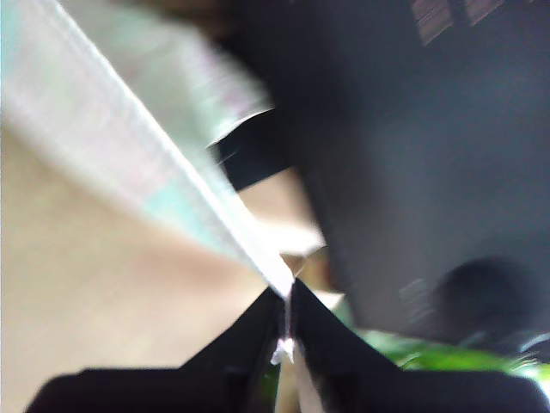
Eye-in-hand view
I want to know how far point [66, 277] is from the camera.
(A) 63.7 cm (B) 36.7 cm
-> B
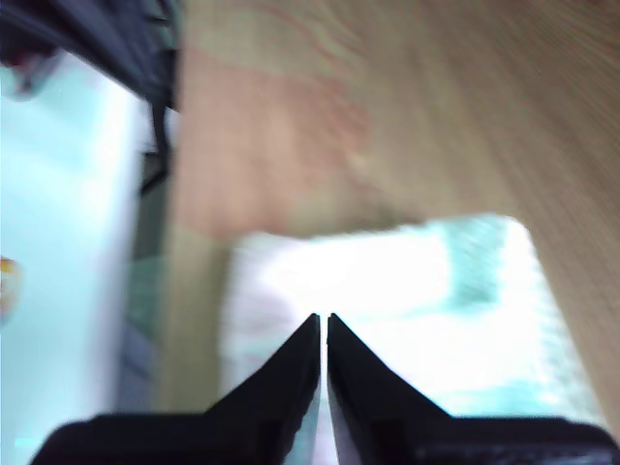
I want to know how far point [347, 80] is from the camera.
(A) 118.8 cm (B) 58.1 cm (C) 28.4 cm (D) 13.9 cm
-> C
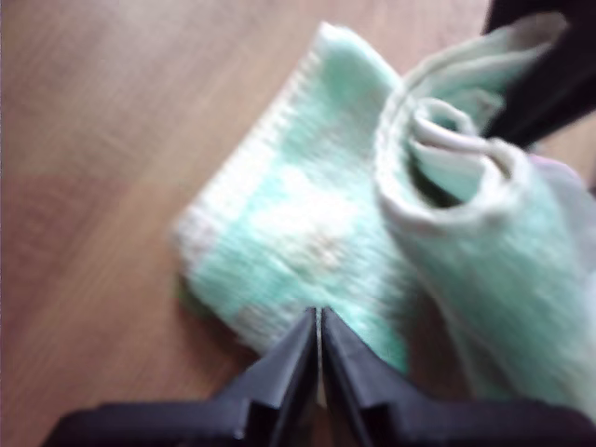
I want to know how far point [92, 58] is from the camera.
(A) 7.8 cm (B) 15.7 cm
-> B
